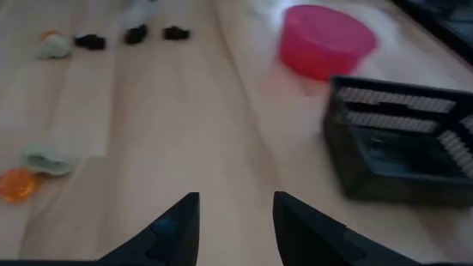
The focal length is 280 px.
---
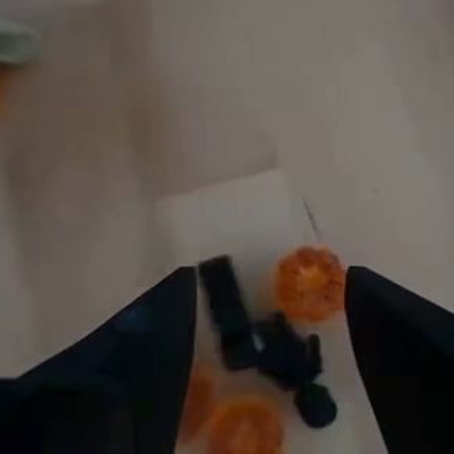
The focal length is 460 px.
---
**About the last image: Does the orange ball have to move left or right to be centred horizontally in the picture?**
Left.

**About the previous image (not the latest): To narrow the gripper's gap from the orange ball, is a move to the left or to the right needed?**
Left.

